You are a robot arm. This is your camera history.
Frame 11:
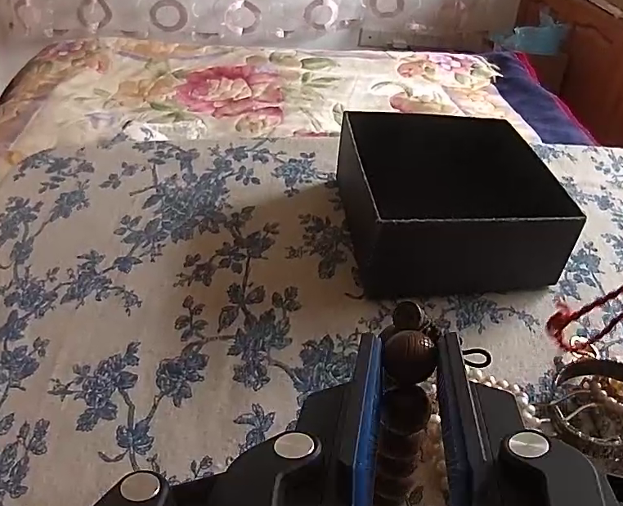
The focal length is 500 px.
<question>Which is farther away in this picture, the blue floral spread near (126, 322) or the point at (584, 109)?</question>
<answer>point at (584, 109)</answer>
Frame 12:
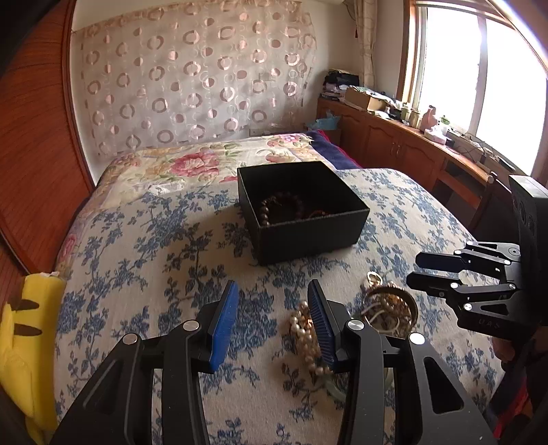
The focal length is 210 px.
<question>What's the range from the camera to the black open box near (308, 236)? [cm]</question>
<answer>21.5</answer>
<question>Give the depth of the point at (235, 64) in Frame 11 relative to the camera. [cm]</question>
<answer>128.2</answer>
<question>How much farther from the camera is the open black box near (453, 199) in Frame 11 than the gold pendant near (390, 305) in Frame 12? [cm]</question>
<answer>18.5</answer>
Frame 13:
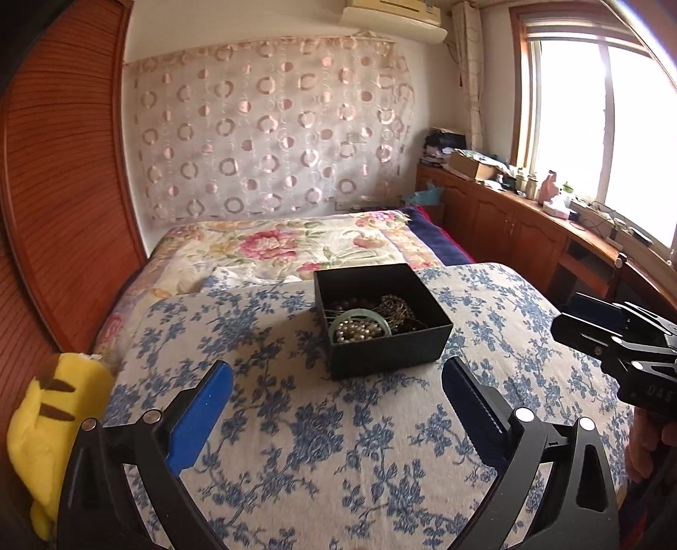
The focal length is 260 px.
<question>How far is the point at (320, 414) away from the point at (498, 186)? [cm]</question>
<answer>180.7</answer>
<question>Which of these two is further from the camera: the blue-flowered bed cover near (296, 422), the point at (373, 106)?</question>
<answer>point at (373, 106)</answer>
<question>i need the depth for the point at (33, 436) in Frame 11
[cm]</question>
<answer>20.5</answer>
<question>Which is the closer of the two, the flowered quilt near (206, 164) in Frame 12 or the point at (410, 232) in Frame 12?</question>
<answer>point at (410, 232) in Frame 12</answer>
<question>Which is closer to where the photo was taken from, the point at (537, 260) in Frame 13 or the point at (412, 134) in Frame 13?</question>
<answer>point at (537, 260) in Frame 13</answer>
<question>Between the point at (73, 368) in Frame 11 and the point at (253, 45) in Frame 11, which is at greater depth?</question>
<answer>point at (253, 45) in Frame 11</answer>
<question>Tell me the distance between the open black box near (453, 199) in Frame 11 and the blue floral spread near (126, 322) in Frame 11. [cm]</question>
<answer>24.1</answer>
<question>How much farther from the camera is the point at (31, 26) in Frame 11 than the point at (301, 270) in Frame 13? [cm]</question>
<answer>83.2</answer>
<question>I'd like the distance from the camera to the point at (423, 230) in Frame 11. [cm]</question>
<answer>25.4</answer>
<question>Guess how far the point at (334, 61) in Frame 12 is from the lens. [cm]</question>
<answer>164.2</answer>
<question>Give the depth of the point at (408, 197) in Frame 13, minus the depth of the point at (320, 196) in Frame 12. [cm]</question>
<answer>160.2</answer>
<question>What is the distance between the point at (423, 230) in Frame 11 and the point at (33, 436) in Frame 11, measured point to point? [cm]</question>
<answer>22.5</answer>
